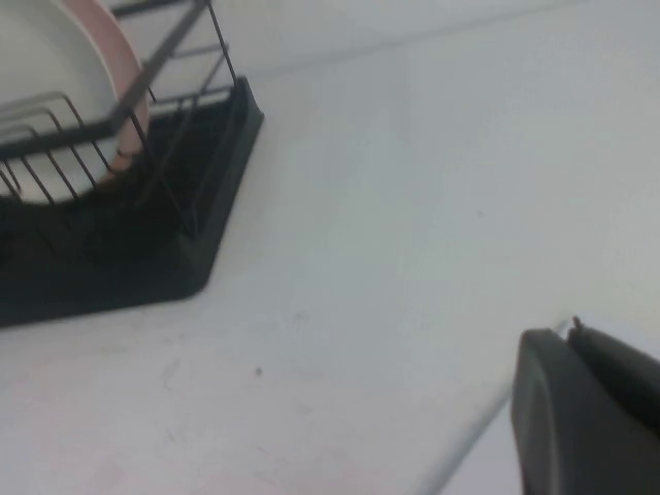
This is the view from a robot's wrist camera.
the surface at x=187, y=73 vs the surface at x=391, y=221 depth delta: 324 millimetres
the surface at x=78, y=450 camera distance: 349 millimetres
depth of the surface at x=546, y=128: 500 millimetres
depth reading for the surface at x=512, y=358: 318 millimetres
